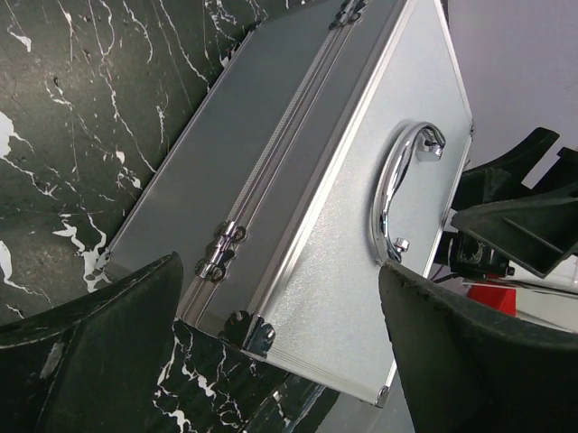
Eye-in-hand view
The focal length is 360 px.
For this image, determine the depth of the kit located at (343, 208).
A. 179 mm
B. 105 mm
A
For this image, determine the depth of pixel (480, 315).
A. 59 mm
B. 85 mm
B
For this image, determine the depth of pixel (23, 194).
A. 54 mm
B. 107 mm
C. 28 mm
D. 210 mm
D
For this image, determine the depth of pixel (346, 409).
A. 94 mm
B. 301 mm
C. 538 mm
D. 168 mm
C
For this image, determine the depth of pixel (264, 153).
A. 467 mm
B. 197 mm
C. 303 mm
B
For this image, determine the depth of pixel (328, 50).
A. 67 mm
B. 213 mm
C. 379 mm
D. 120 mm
B
